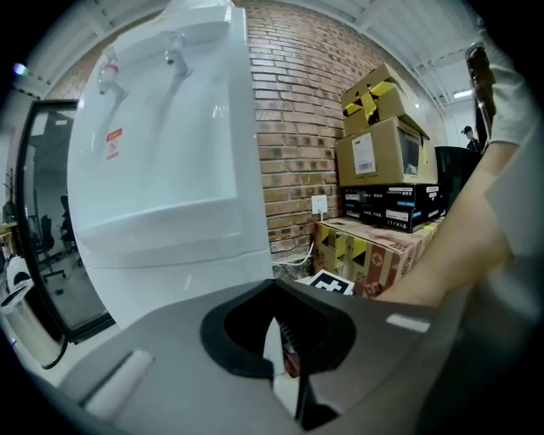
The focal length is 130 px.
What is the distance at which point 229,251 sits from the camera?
4.84 inches

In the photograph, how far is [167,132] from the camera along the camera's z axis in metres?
0.113

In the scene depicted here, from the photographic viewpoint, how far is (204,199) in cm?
13.3

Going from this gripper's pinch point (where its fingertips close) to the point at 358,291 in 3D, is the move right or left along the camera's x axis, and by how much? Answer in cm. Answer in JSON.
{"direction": "right", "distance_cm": 28.1}

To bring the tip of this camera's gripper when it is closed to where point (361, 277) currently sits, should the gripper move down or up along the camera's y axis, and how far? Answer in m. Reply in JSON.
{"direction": "down", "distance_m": 0.135}

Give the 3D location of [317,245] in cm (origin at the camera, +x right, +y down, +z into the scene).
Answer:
(21.9, 13.4, 57.6)

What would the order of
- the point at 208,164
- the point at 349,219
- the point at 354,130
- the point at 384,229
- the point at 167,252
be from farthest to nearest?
the point at 349,219 > the point at 354,130 > the point at 384,229 > the point at 208,164 > the point at 167,252

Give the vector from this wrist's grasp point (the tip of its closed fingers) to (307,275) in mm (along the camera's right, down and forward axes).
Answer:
(186, 262, 527)

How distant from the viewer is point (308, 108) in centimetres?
51.6

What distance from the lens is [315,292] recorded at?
0.079 m

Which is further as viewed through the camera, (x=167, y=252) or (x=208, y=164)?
(x=208, y=164)

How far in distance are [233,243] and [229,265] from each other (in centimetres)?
2.5

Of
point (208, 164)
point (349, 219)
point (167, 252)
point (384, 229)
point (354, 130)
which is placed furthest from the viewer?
point (349, 219)

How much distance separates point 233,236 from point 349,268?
0.433m

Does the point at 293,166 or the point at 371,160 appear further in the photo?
the point at 293,166

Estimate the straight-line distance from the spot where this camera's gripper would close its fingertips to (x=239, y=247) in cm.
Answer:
4.8

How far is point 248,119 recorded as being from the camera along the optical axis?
4.31 inches

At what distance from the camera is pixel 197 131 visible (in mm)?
121

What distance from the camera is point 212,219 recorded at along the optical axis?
4.42 inches

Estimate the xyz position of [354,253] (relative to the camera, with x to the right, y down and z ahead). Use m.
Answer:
(0.264, 0.116, 0.355)

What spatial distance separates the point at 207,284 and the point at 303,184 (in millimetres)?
551

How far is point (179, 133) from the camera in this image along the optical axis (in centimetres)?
11.7

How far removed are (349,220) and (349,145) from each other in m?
0.341

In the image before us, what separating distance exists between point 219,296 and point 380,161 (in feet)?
1.858

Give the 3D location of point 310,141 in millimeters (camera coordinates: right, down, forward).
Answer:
(190, -361, 549)

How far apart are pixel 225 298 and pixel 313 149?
65.8cm

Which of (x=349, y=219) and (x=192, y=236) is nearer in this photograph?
(x=192, y=236)
